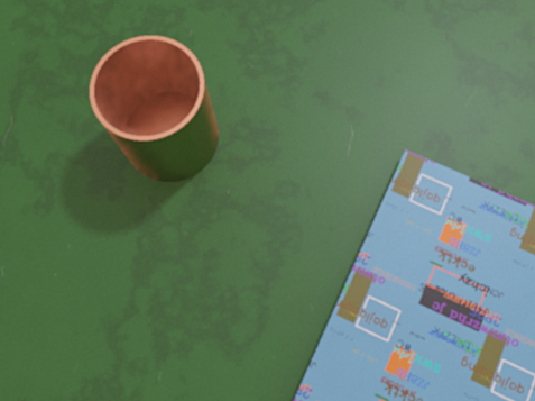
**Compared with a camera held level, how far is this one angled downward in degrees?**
75 deg

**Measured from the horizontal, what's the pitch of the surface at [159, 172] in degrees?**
90 deg

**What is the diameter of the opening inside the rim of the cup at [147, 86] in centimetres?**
5 centimetres

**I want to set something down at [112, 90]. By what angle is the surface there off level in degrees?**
90 deg

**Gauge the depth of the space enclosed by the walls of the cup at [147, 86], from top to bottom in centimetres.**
5 centimetres

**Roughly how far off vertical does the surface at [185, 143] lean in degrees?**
0 deg

